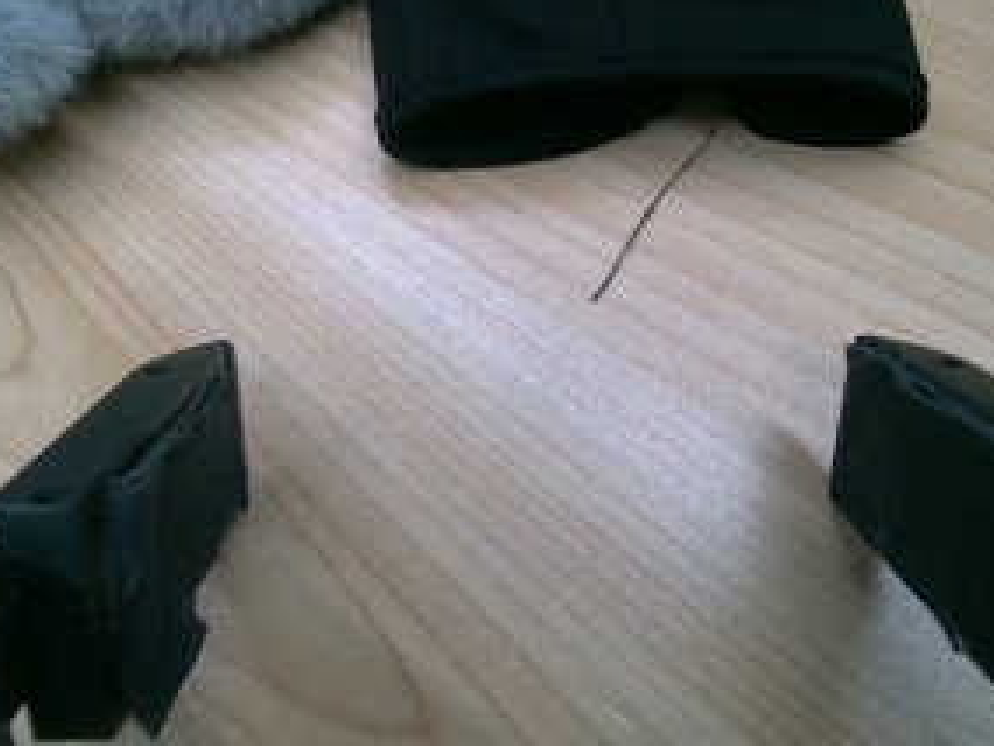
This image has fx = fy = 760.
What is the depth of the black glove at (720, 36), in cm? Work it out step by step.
Physical size ≈ 8.9 cm
Opposite edges: (372, 36), (911, 36)
Apparent size = 911 - 372 = 539 px
Distance = focal length × physical size / apparent size = 760 × 8.9 / 539 = 12.5 cm
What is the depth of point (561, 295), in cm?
11.8
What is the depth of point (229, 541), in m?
0.099
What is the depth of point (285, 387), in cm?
11.0
